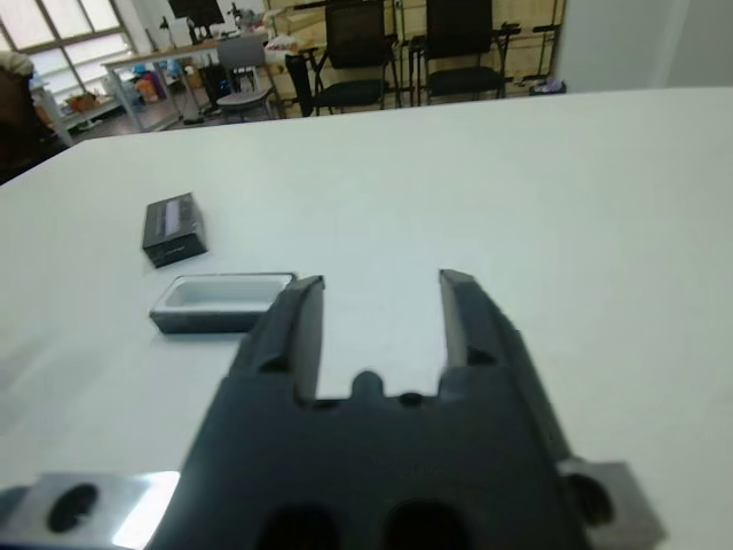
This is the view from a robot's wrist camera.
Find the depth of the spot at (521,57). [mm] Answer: 2377 millimeters
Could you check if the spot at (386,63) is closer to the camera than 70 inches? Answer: no
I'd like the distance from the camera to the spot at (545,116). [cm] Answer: 57.8 centimeters
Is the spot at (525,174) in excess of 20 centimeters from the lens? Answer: yes
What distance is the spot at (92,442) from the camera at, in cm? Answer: 20.4 centimeters
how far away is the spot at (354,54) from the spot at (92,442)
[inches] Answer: 109.5 inches
